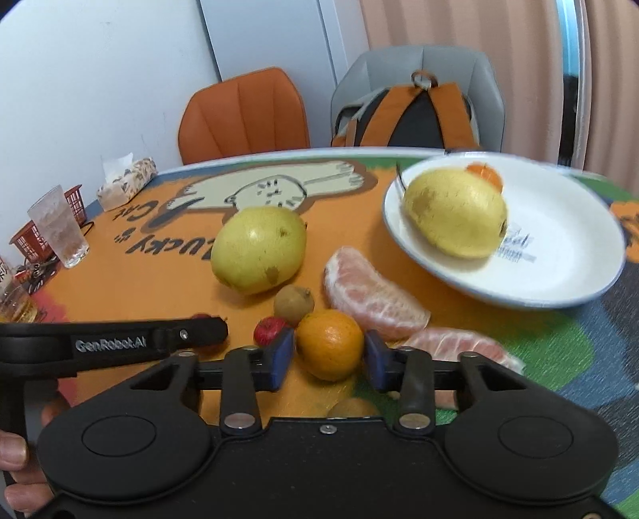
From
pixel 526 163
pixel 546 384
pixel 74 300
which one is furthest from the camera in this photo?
pixel 74 300

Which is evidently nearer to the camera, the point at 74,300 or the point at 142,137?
the point at 74,300

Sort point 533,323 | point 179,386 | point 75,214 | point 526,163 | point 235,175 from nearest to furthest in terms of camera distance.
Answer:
point 179,386, point 533,323, point 526,163, point 235,175, point 75,214

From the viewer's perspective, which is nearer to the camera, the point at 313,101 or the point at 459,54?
the point at 459,54

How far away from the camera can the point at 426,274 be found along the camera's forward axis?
0.705 feet

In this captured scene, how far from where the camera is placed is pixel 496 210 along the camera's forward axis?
0.563 feet

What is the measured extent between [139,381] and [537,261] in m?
0.254

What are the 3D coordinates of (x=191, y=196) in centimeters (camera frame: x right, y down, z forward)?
(-21.8, -10.7, 43.3)

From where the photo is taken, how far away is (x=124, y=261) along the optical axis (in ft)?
1.065

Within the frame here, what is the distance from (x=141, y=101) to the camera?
73.5 cm

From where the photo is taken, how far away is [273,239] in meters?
0.204

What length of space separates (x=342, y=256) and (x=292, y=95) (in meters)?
0.865

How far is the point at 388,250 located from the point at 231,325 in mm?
139

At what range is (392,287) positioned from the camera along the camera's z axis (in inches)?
7.74

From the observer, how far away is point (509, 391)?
0.061m

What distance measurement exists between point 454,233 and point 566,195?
15.2 cm

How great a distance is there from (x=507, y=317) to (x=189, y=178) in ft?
1.815

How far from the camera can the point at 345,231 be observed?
27.6cm

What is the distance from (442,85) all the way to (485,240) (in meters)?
0.576

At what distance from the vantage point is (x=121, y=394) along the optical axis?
56 mm

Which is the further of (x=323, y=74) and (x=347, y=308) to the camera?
(x=323, y=74)

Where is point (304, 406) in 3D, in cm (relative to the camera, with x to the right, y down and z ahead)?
(-1.3, 8.1, 15.5)

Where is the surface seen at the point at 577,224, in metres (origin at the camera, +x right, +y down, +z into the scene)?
(0.220, -0.034, 0.192)
